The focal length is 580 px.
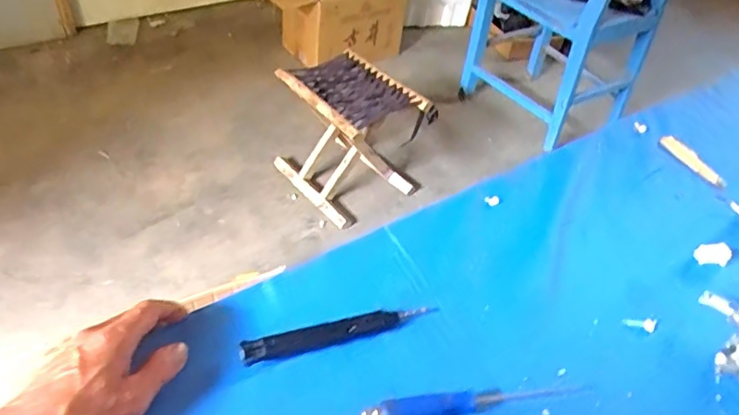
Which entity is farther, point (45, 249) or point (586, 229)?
point (45, 249)

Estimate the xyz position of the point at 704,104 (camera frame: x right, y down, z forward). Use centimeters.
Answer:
(50.6, -15.5, 86.9)

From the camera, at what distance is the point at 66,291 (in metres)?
1.308

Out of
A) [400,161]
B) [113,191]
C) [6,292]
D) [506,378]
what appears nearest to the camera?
[506,378]

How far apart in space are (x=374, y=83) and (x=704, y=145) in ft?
2.659

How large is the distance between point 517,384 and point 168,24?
2221 mm

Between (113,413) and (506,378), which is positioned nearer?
(113,413)

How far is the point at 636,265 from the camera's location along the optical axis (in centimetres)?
60.9

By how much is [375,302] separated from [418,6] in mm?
1937

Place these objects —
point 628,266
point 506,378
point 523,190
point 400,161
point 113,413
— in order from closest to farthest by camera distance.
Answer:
point 113,413
point 506,378
point 628,266
point 523,190
point 400,161

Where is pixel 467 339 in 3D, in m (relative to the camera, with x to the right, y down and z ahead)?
(0.087, 0.117, 0.513)

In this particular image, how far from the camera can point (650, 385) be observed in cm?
49.8

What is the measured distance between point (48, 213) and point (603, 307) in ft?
4.545

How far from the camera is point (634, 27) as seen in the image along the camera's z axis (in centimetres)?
166.0

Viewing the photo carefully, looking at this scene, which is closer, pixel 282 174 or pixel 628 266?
pixel 628 266

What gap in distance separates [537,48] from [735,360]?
5.579 ft

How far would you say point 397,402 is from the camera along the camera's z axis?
452mm

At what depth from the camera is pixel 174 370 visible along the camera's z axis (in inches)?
17.97

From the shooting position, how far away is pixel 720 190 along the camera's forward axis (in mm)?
714

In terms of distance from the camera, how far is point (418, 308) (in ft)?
1.728

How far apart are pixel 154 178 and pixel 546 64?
1.424 m

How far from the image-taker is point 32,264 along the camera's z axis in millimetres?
1317

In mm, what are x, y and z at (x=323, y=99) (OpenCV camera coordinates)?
(-109, -257, 1369)
